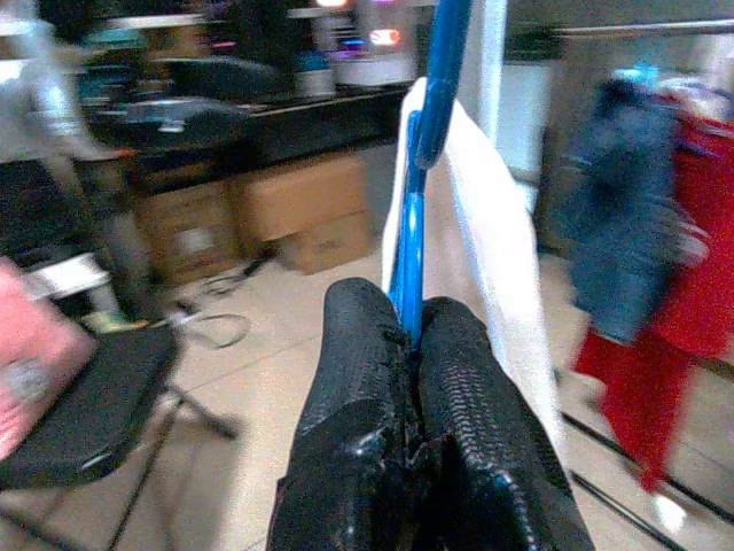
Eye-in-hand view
Q1. Need depth of pixel (84,406) from the camera.
Options: 32.3 inches | 46.2 inches
A1. 32.3 inches

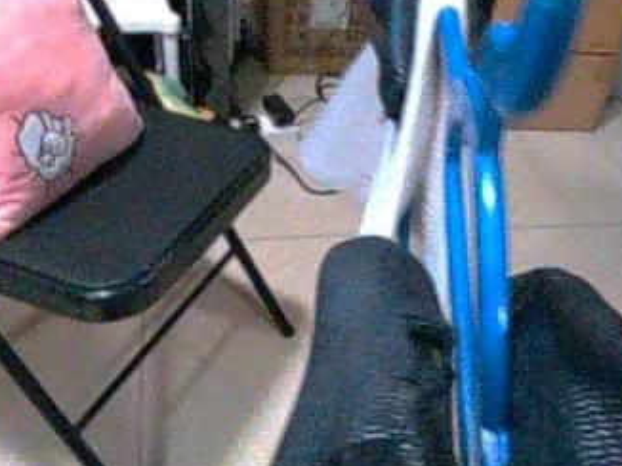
Q2. Need depth of the chair @ (84,235) from the camera.
Options: 35.2 inches | 18.7 inches
A2. 35.2 inches

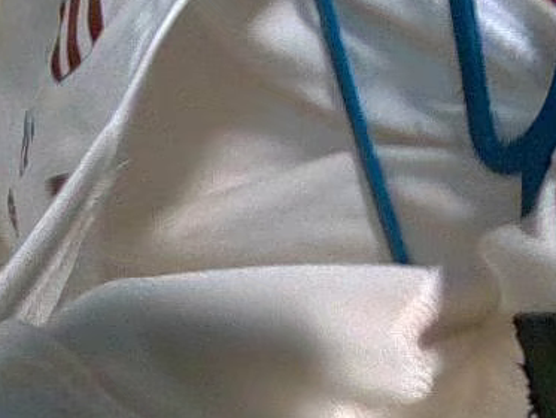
Q3. Need depth of pixel (555,144) from the camera.
Options: 4.2 inches | 7.8 inches
A3. 4.2 inches

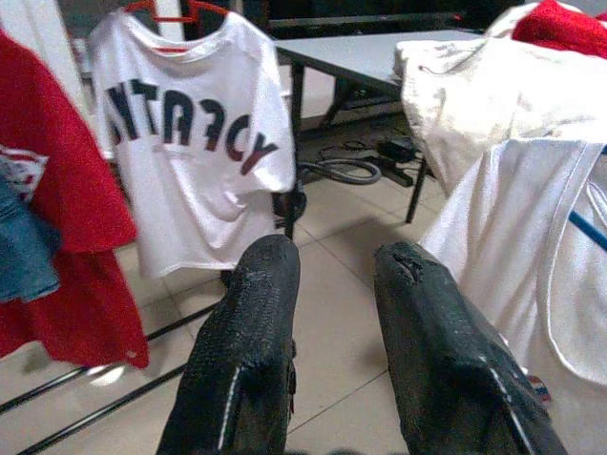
Q4. Need depth of pixel (79,237) from the camera.
Options: 5.4 inches | 11.0 inches | 22.6 inches
A4. 22.6 inches

